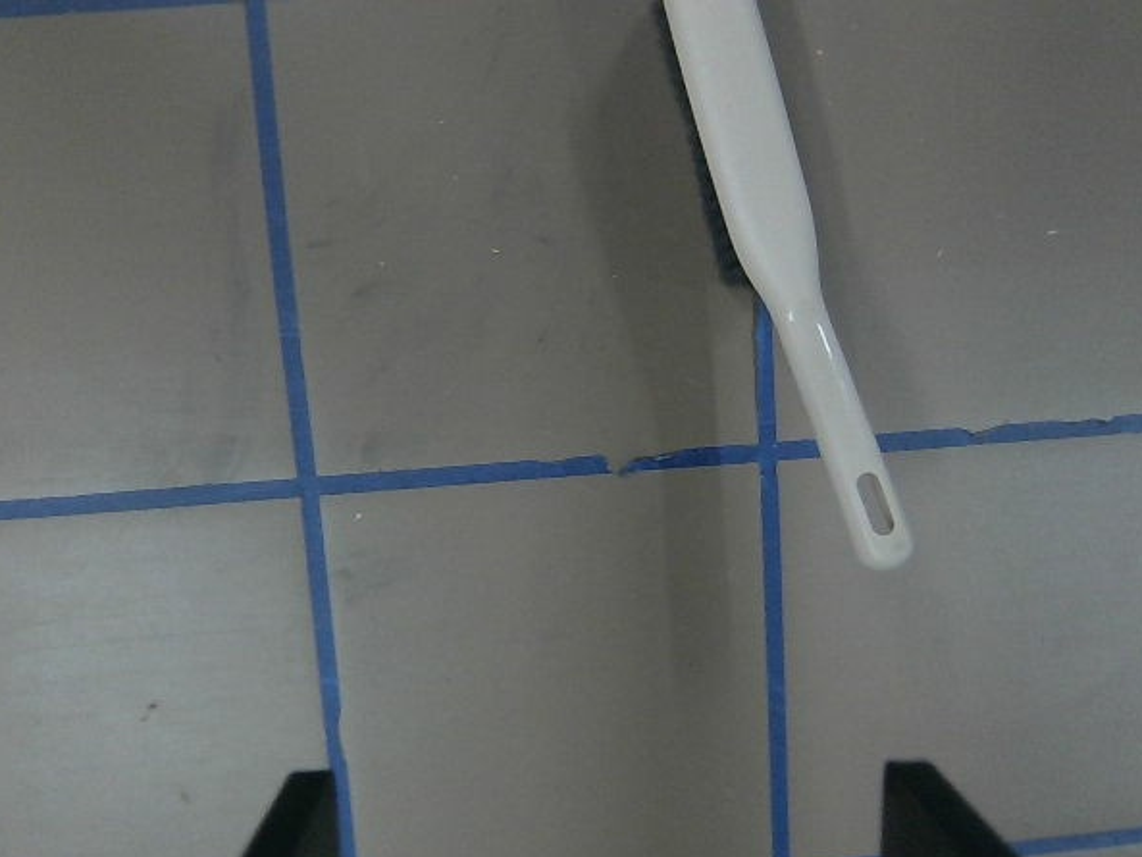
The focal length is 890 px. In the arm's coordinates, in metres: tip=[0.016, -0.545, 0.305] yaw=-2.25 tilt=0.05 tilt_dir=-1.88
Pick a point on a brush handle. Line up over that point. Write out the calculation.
Brush handle: pixel (734, 95)
Spot straight below the gripper: (538, 529)
Offset right in the picture ≈ 0.085 m
Offset up in the picture ≈ 0.200 m
Picture right, in the arm's axes = (cos(yaw), sin(yaw)) = (cos(-2.25), sin(-2.25)) = (-0.628, -0.778)
Picture up, in the arm's axes = (-sin(yaw), cos(yaw)) = (0.778, -0.628)
Move = offset right × picture right + offset up × picture up = 0.085 × (-0.628, -0.778) + 0.200 × (0.778, -0.628) = (0.102, -0.192) m
Goal = tip + move = (0.016, -0.545) + (0.102, -0.192) = (0.118, -0.737) m
Distance to move = √(0.102² + (-0.192)²) = 0.217 m
Lined up to begin with (within 0.02 m)? 0.217 ≥ 0.02, so no
